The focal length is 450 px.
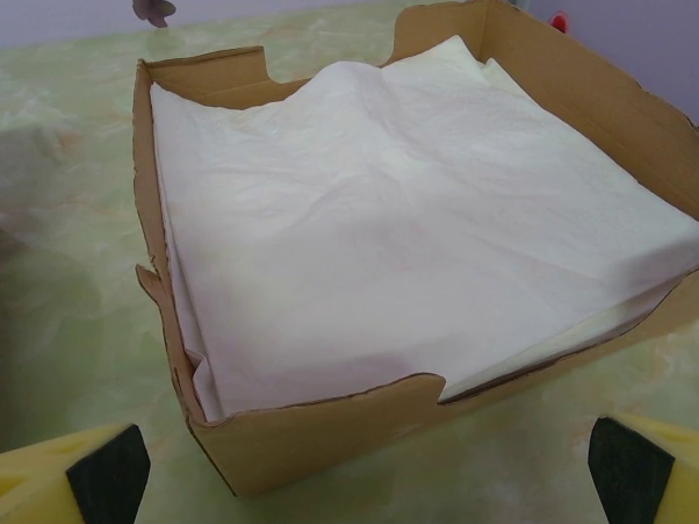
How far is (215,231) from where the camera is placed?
184 mm

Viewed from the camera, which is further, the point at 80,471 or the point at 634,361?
the point at 634,361

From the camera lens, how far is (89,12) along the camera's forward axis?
1.199 ft

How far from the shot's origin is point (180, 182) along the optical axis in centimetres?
19.8

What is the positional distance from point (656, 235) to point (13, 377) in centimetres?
26.2

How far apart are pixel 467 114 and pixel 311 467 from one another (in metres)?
0.191

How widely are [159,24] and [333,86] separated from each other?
22.8cm

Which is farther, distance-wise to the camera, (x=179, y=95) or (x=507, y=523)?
(x=179, y=95)

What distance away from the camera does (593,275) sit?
171mm

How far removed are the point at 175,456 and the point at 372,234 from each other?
0.108m

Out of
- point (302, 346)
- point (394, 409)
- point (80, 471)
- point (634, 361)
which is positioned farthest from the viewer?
point (634, 361)

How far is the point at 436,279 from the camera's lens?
17.0 cm

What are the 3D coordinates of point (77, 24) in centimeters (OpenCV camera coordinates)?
(-22.1, -19.2, 36.9)

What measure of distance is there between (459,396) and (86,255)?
0.597 ft

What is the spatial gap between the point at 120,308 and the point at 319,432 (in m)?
0.122

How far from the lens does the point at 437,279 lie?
170 millimetres

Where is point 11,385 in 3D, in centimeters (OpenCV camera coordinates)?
(-12.9, 4.7, 17.3)

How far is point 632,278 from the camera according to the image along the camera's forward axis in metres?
0.169

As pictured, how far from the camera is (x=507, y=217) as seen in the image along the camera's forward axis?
190 mm

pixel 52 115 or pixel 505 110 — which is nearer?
pixel 505 110

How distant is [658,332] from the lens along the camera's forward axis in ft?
0.568

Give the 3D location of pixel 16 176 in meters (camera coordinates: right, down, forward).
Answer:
(-0.188, -0.049, 0.257)

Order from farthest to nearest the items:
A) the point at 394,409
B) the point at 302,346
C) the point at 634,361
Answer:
1. the point at 634,361
2. the point at 302,346
3. the point at 394,409
